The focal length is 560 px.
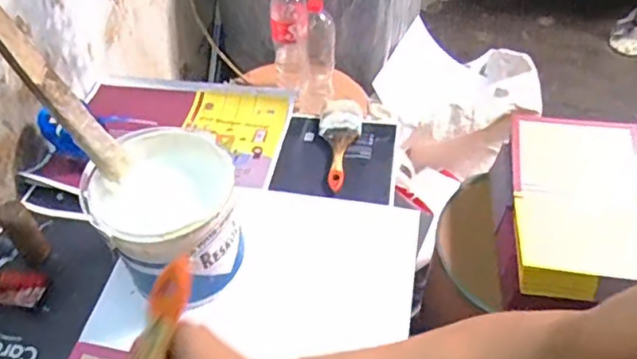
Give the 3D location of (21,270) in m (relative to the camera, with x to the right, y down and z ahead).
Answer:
(-0.439, 0.135, 0.832)

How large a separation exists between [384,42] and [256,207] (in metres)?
0.816

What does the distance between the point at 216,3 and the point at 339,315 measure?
3.405ft

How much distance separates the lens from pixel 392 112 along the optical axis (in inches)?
61.17

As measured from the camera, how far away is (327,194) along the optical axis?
3.045 ft

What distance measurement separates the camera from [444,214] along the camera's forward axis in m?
1.222

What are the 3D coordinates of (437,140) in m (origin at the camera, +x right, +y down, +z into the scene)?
(0.325, -0.108, 1.535)

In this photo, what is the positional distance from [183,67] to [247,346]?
89.0 cm

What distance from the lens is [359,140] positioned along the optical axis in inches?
39.33

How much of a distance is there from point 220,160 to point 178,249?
0.432ft

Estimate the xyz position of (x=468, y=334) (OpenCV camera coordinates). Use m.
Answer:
(0.118, 0.122, 0.442)

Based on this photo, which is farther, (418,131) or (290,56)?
(418,131)

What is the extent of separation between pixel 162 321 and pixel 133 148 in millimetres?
359

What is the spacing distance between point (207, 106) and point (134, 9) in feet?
1.340

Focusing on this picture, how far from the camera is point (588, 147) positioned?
3.636ft

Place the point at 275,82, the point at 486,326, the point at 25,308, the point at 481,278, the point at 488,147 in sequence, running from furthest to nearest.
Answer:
the point at 488,147 > the point at 275,82 > the point at 481,278 > the point at 25,308 > the point at 486,326

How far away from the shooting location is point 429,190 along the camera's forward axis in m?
1.444

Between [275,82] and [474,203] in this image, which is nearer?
[474,203]

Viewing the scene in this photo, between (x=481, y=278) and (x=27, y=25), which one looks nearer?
(x=27, y=25)

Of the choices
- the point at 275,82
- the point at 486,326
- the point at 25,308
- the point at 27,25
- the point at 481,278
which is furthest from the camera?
the point at 275,82

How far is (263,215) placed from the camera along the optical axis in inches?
37.37

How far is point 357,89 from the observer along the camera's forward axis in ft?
4.925

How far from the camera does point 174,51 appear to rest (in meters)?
1.534
